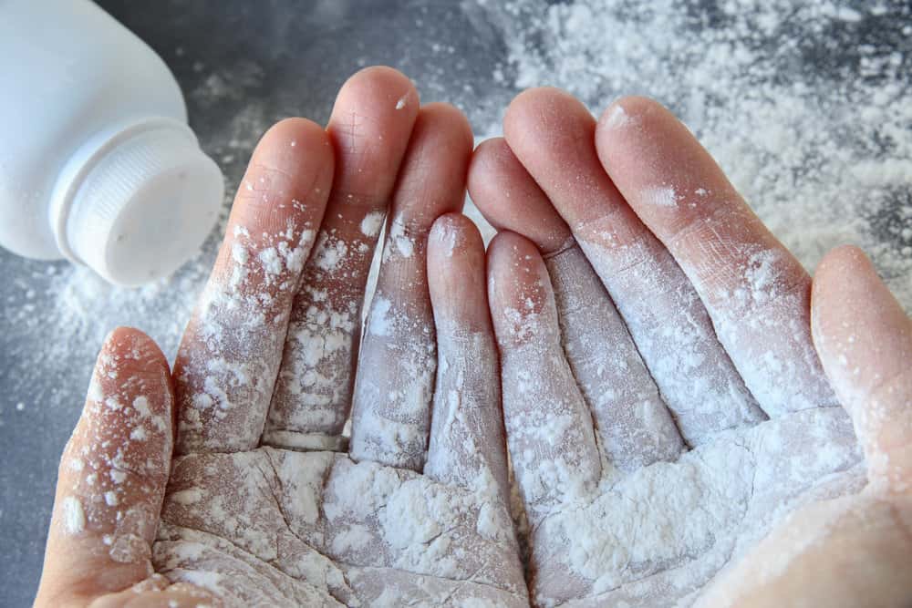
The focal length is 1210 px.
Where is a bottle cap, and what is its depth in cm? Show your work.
Location: (142, 204)
Edge pixels: (86, 264), (197, 144)
Apparent size = sqrt((197 - 86)^2 + (264 - 144)^2) = 163 px
True size: about 3.6 cm
Depth = focal length * true size / apparent size = 1210 * 3.6 / 163 = 26.7 cm
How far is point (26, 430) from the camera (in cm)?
29.8
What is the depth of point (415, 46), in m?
0.314
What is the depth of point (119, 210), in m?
0.259
